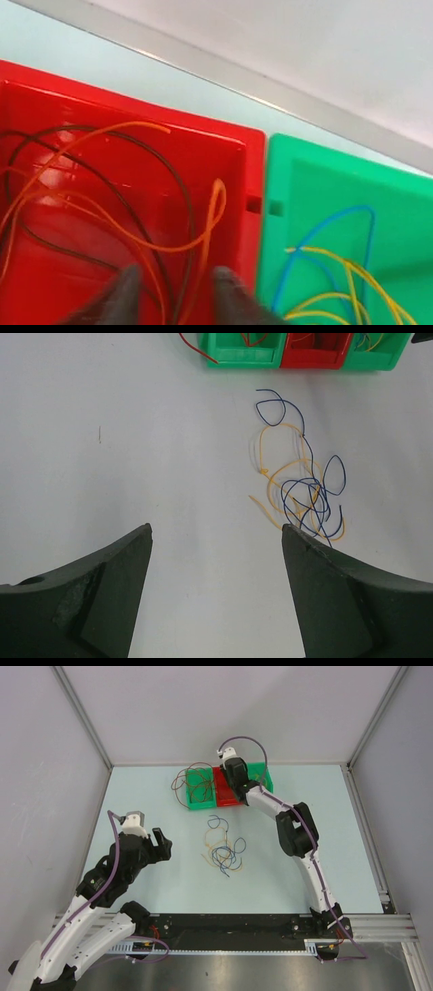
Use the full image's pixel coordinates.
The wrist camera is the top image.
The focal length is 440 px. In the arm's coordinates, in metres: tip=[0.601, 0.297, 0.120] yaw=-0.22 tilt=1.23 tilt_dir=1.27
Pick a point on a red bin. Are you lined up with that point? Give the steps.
Red bin: pixel (107, 100)
Where the gripper would land if lowered straight down: (138, 308)
Offset right in the image ≈ -0.026 m
Offset up in the image ≈ 0.070 m
Image right, in the arm's axes = (cos(yaw), sin(yaw)) = (cos(-0.22), sin(-0.22)) = (0.976, -0.218)
Image up, in the arm's axes = (-sin(yaw), cos(yaw)) = (0.218, 0.976)
Move = offset right × image right + offset up × image up = -0.026 × (0.976, -0.218) + 0.070 × (0.218, 0.976) = (-0.010, 0.074) m
Target = tip + move = (0.601, 0.297) + (-0.010, 0.074) = (0.591, 0.371) m
Distance to move = √((-0.010)² + 0.074²) = 0.075 m
Lined up (within 0.02 m)? 0.075 ≥ 0.02, so no
